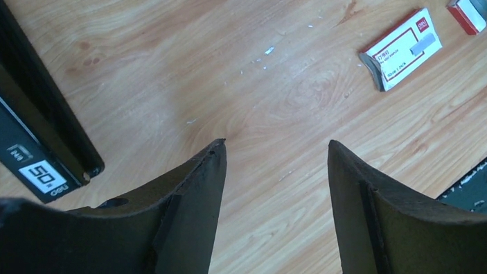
1. how much further forward from the fingertips to the stapler seen at (28, 118)
(Unit: inches)
The stapler seen at (28, 118) is 0.6 inches ahead.
2. How far left or right should I steer the arm to line up with the stapler seen at (28, 118) in inches?
Approximately 5.2 inches left.
